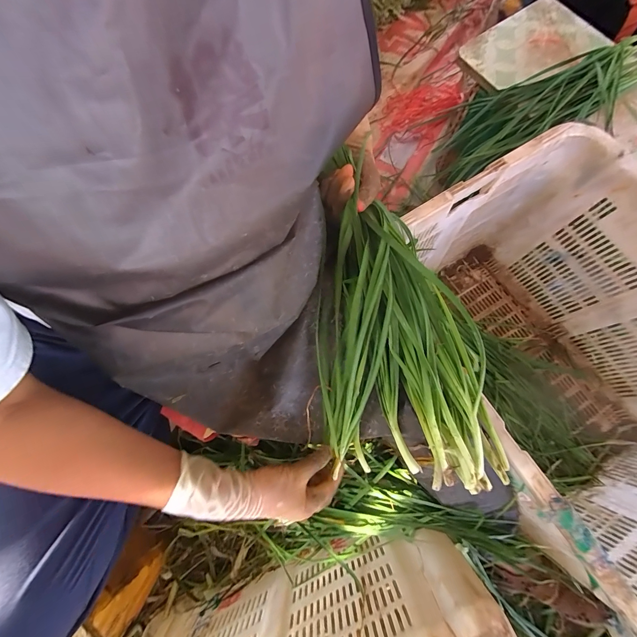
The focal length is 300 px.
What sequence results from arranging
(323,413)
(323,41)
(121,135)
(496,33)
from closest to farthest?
(121,135)
(323,41)
(323,413)
(496,33)

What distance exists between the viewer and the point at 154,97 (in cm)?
16.0

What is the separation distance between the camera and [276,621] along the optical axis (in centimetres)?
47.3

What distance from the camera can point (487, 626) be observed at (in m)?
0.337

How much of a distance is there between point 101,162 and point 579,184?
0.745 metres

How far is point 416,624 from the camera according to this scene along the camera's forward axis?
14.20 inches

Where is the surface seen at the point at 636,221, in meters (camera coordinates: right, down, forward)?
(0.537, -0.163, 0.514)

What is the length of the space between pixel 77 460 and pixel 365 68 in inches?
15.66

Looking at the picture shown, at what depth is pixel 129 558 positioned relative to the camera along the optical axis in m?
0.538

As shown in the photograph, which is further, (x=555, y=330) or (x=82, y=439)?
(x=555, y=330)

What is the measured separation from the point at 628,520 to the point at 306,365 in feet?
2.241

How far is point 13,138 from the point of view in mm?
140

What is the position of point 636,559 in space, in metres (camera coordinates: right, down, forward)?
(0.530, 0.403, 0.508)

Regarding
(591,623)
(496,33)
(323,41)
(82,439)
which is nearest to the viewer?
(323,41)

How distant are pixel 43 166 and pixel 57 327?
0.214m

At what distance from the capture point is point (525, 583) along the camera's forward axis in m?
0.543

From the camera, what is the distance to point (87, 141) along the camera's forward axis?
156 mm

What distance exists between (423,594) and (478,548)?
0.200 metres

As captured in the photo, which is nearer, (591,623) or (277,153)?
(277,153)

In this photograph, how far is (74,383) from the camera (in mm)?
322

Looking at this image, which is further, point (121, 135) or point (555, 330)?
point (555, 330)

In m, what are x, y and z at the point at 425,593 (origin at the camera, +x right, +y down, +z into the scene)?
(0.141, 0.361, 0.400)

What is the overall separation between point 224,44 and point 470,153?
58.3 cm
